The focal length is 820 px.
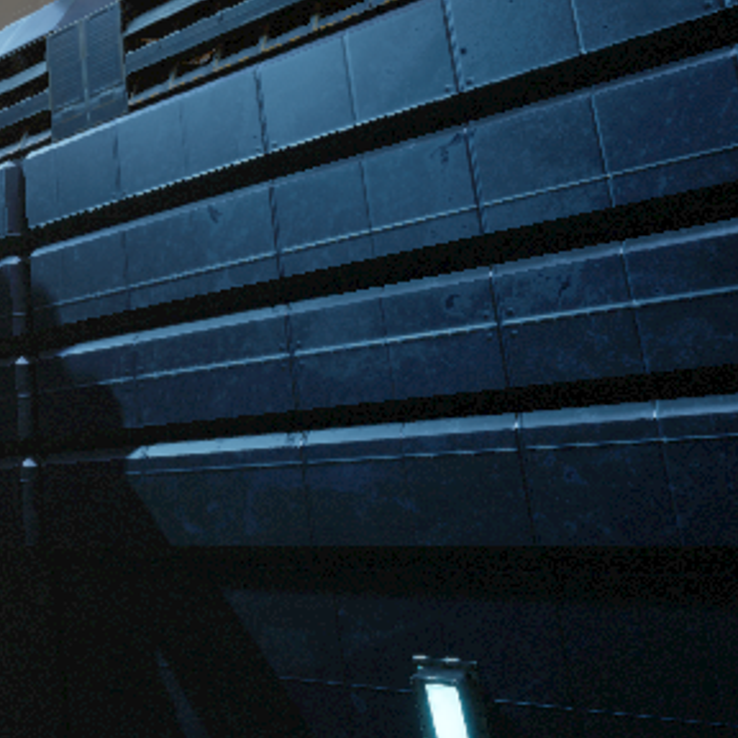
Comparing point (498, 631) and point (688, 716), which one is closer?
point (688, 716)

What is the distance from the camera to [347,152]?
590 centimetres

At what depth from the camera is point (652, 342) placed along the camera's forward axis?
193 inches

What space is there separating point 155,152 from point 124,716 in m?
4.62

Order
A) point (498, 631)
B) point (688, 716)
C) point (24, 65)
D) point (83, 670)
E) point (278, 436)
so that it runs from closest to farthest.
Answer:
point (688, 716) < point (498, 631) < point (278, 436) < point (83, 670) < point (24, 65)

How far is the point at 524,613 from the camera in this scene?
216 inches

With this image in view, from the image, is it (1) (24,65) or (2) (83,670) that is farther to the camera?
(1) (24,65)

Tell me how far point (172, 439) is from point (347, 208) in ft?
7.96

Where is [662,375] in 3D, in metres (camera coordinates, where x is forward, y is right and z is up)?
(4.91, 1.56, 0.00)

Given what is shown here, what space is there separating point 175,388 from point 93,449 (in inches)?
49.0

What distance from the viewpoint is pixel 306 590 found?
20.1ft

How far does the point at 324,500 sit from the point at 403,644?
1035 mm

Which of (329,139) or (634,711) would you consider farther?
(329,139)

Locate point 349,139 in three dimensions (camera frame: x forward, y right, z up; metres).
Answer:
(5.72, -0.15, 1.63)

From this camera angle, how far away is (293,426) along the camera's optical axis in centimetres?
615

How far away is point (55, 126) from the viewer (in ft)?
24.6

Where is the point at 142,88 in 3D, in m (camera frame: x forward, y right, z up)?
(7.22, -2.13, 2.64)

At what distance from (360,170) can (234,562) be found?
3.09m

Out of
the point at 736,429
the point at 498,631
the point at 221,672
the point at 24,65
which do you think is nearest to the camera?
the point at 736,429

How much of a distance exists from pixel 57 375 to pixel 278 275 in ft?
7.90

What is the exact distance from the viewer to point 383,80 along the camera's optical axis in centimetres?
553

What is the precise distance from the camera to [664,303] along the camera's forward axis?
16.0ft

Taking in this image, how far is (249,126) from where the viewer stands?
236 inches
